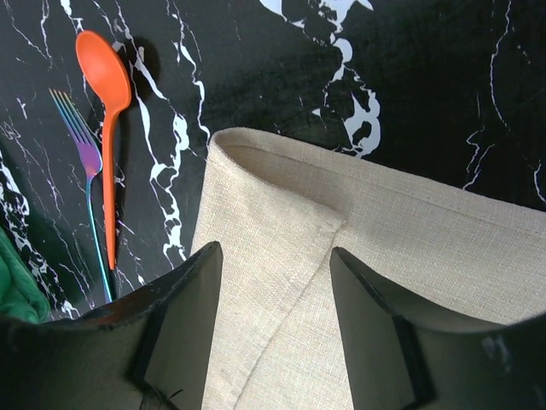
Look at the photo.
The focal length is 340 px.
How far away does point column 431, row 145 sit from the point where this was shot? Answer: Close to 5.5 inches.
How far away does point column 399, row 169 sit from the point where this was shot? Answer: Close to 5.8 inches.
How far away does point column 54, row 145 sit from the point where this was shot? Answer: Close to 10.1 inches.
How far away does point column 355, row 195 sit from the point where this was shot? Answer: Close to 6.2 inches.
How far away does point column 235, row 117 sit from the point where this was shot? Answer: Close to 6.9 inches.
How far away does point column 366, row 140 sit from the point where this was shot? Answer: Close to 5.9 inches.
